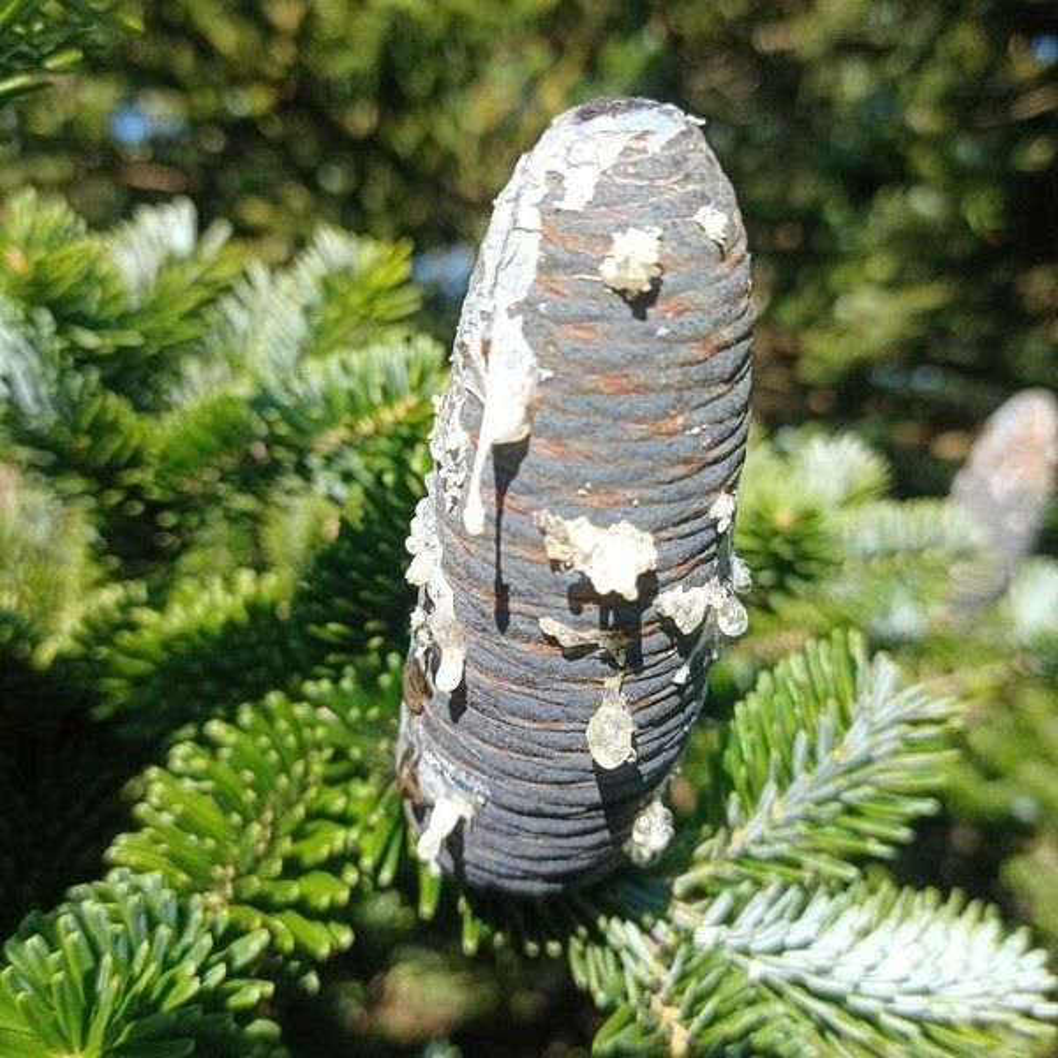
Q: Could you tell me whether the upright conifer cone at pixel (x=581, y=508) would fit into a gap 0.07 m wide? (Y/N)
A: Y
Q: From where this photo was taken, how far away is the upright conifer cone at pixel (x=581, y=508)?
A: 21.1 cm
